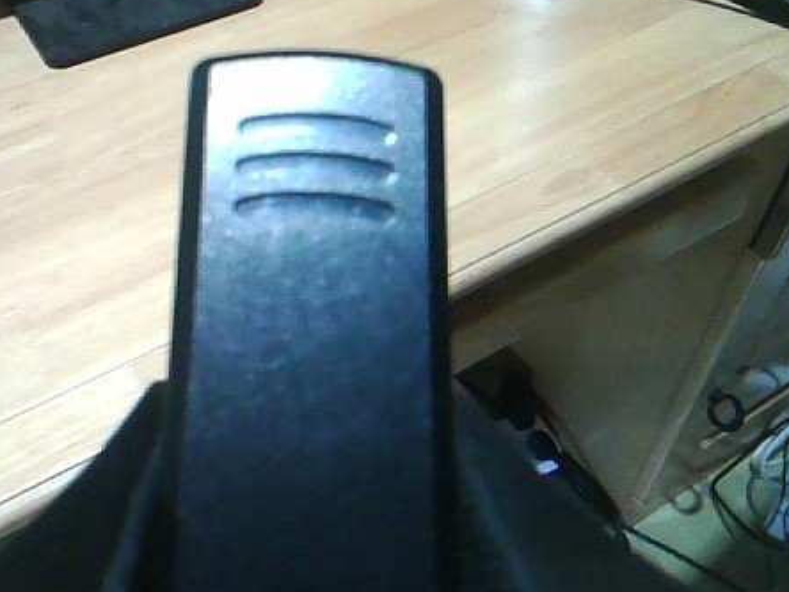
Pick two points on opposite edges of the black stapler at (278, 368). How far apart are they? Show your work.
Physical span ≈ 3.1 cm
Opposite edges: (169, 368), (448, 368)
Span in the image = 448 - 169 = 279 px
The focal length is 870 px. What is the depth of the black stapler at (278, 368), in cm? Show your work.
Distance from the camera = focal length × physical span / span in the image = 870 × 3.1 / 279 = 9.7 cm
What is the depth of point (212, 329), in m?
0.10
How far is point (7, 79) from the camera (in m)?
0.61
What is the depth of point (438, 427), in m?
0.10
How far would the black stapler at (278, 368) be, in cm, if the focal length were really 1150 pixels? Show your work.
Distance from the camera = focal length × physical span / span in the image = 1150 × 3.1 / 279 = 12.8 cm
